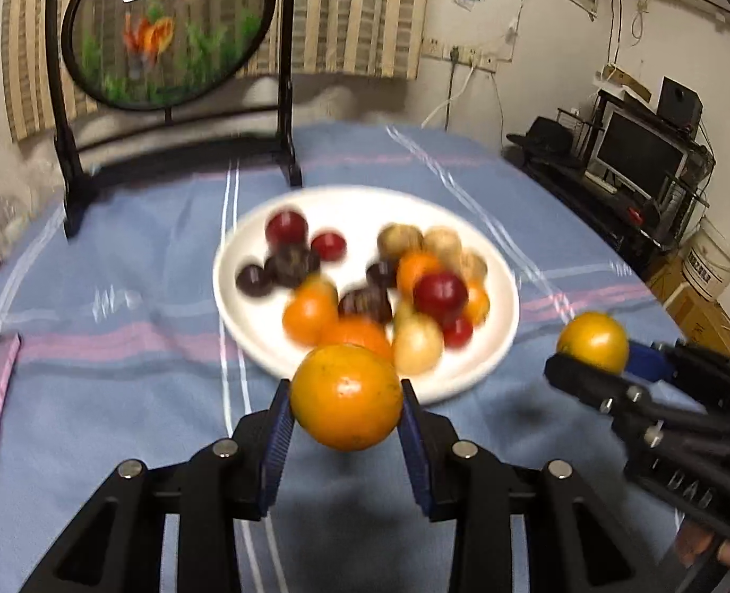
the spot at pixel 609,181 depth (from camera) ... 45.9 in
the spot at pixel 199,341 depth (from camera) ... 8.9 in
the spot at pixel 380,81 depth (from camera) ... 37.7 in
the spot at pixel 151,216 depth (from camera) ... 13.2 in
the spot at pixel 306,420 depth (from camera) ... 3.8 in
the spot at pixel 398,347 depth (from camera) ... 8.1 in
